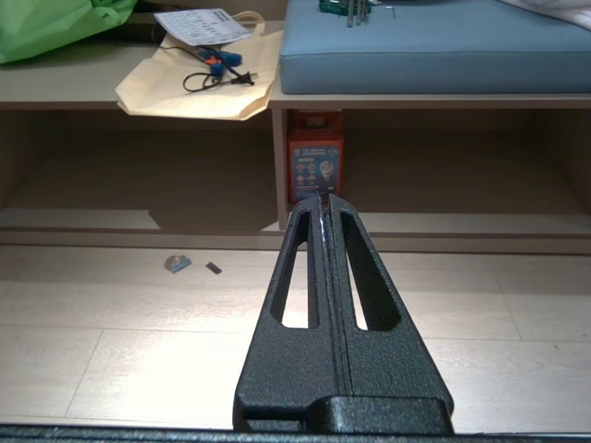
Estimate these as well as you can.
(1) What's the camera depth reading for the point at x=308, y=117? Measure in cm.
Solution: Depth: 102.6 centimetres.
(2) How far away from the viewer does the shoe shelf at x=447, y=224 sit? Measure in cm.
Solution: Estimated at 102.5 centimetres.
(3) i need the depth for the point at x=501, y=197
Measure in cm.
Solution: Somewhere near 109.6 centimetres.
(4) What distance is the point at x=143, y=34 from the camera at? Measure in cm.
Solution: 103.5 centimetres or so.
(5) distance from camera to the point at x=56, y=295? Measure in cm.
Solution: Around 96.9 centimetres.
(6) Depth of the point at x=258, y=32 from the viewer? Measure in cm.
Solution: Roughly 106.6 centimetres.
